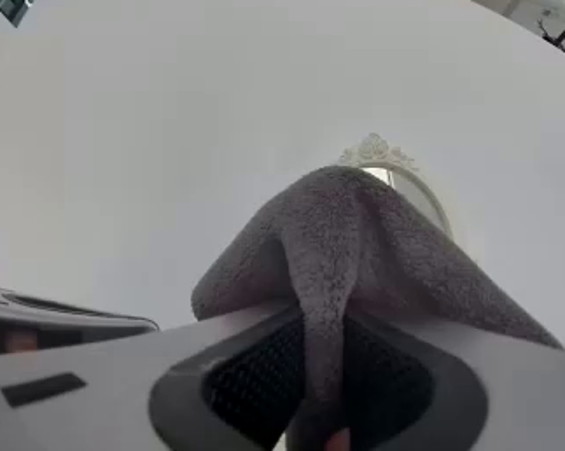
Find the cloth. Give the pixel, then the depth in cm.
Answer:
(352, 235), 9.6 centimeters
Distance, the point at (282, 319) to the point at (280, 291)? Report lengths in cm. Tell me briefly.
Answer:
Straight line: 1.4 centimeters.
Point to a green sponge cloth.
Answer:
This image doesn't seem to have a green sponge cloth in it.
